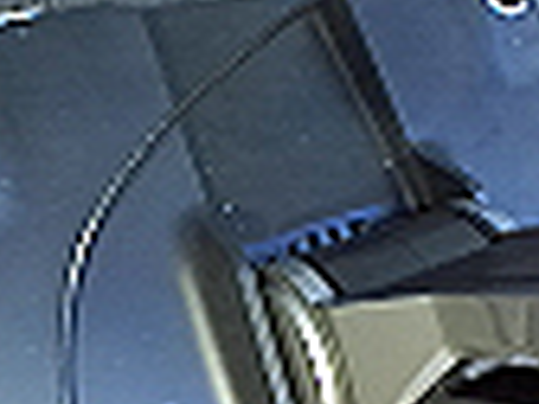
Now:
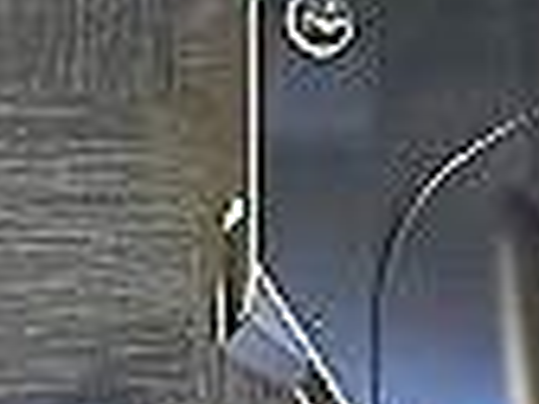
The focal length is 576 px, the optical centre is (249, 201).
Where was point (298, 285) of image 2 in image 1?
out of view
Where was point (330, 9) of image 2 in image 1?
out of view
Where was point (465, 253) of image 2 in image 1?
[150, 300]
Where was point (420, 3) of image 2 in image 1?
[36, 49]
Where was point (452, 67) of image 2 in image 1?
[89, 107]
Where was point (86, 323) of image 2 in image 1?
out of view
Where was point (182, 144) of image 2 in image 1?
out of view
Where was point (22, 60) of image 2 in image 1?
out of view
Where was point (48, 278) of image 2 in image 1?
out of view
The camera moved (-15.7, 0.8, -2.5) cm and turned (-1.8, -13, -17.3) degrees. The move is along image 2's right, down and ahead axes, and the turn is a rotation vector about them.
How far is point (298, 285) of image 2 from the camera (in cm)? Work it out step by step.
Match in image 1: out of view, so can't triangulate
Estimated depth ≈ 41.6 cm
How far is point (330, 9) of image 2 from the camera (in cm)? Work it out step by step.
Match in image 1: out of view, so can't triangulate
Estimated depth ≈ 44.4 cm
